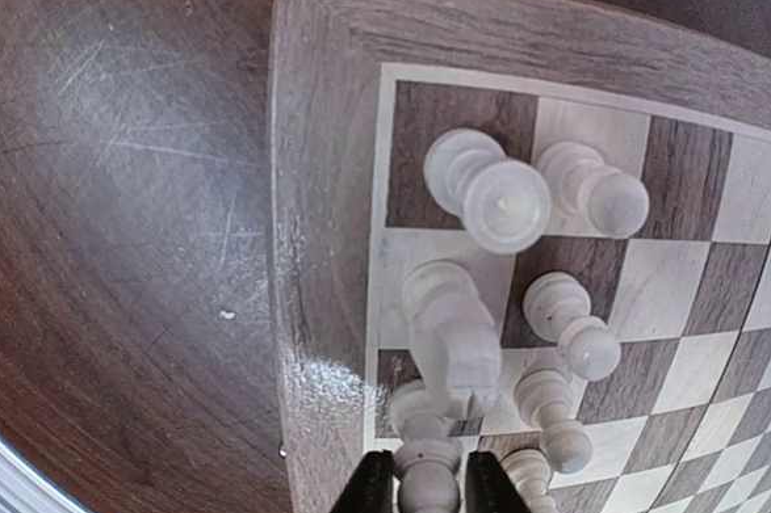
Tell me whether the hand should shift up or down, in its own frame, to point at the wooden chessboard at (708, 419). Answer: down
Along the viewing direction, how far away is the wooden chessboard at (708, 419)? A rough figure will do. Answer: approx. 13 centimetres
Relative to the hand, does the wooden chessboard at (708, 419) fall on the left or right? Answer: right
